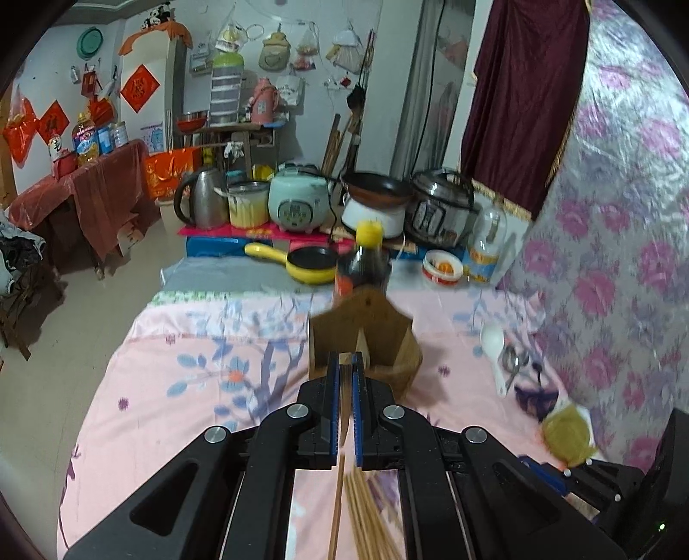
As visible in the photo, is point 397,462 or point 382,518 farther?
point 382,518

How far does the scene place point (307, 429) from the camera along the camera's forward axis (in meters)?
0.073

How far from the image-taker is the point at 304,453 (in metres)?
0.064

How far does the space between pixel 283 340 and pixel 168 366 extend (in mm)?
235

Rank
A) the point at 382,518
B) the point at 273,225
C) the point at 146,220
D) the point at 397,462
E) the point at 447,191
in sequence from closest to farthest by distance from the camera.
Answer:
the point at 397,462 < the point at 382,518 < the point at 447,191 < the point at 273,225 < the point at 146,220

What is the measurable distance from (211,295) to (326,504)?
51.1 centimetres

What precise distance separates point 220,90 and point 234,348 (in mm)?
1933

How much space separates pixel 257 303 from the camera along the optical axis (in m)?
0.567

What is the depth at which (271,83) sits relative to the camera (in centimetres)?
157.2

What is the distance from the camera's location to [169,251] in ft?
4.986

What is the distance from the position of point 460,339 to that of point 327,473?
1.329 ft

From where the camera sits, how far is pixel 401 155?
200.7 centimetres

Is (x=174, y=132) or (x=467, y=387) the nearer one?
(x=467, y=387)

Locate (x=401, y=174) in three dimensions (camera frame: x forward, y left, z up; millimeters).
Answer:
(2104, -480, 1032)

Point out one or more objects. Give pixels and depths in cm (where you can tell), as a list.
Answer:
- wooden chopstick [343,401]
- yellow glove [566,437]
- soy sauce bottle [364,263]: 33.5 cm
- slatted wooden utensil holder [366,340]: 37.1 cm
- white spoon [494,353]: 51.4 cm

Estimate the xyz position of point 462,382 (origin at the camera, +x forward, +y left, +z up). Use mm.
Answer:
(452, -223, -170)

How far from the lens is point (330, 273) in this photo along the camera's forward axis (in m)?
0.670

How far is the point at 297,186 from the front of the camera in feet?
2.605
